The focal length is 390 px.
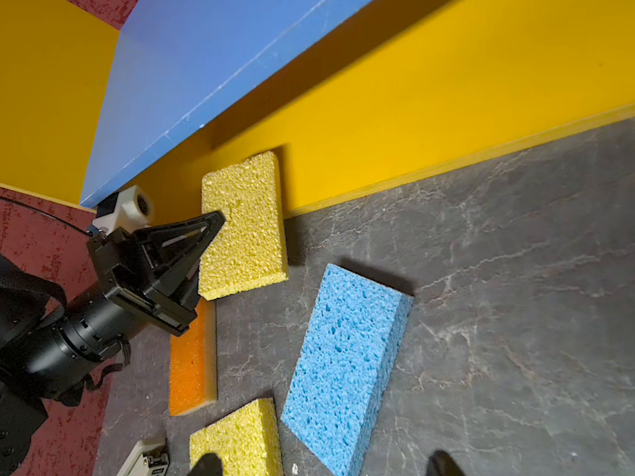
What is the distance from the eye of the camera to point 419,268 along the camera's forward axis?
261 mm

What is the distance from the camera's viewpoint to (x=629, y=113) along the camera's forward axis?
19.1 cm

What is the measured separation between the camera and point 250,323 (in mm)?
387

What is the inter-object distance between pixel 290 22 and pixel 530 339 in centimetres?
18.1

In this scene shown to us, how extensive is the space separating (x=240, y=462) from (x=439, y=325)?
7.97 inches

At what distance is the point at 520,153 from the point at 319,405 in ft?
0.660

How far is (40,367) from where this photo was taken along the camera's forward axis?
1.029 feet

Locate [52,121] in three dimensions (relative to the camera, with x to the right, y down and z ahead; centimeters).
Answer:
(-27.0, -11.0, 40.4)

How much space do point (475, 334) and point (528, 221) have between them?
0.215ft

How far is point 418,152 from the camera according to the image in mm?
268

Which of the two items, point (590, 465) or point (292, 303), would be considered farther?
point (292, 303)

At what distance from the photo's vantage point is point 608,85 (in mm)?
194

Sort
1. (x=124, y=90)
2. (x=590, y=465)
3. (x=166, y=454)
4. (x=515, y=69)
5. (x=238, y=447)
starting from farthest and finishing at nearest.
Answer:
(x=166, y=454)
(x=124, y=90)
(x=238, y=447)
(x=515, y=69)
(x=590, y=465)

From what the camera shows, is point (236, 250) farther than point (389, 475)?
Yes

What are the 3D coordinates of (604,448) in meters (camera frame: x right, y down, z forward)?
(0.125, 0.086, 0.168)

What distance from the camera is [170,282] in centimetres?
32.6

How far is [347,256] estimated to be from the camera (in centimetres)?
31.0

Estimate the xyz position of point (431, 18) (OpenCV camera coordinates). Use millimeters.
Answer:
(82, -146, 288)

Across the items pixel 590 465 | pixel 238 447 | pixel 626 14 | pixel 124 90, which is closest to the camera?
pixel 590 465

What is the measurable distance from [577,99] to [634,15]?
0.134ft

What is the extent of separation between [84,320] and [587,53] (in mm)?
380

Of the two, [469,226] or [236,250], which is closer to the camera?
[469,226]

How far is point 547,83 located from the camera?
0.216 meters
